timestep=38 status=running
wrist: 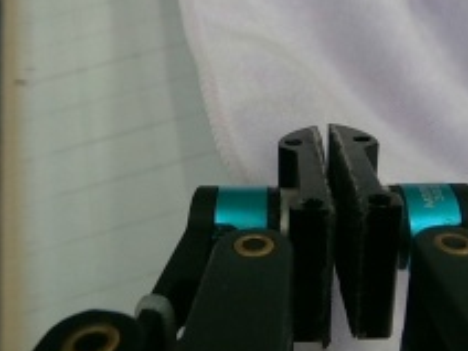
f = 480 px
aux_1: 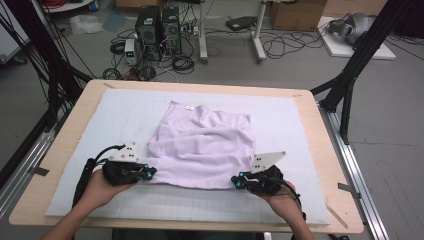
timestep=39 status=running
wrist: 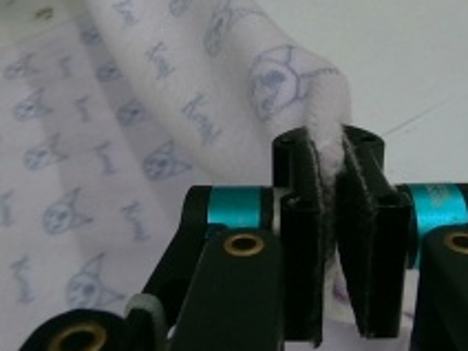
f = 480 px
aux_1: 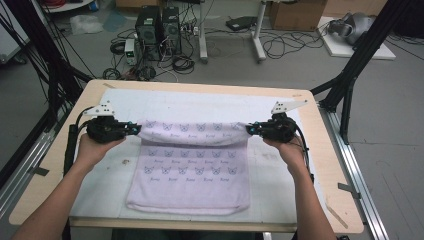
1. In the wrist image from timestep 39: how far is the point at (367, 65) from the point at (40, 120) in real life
My estimate is 220 mm.
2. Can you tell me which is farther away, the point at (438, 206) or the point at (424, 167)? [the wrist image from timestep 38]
the point at (424, 167)
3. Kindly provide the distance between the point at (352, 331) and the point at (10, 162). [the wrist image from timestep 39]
Straight line: 233 mm.
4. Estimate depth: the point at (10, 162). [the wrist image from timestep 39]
Approximately 313 mm.
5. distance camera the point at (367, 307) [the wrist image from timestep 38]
The point at (367, 307) sits about 83 mm away.
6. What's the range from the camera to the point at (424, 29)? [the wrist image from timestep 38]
Roughly 188 mm.
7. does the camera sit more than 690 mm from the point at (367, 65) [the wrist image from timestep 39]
No.
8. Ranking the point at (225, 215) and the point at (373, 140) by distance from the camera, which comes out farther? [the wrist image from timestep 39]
That's the point at (373, 140).
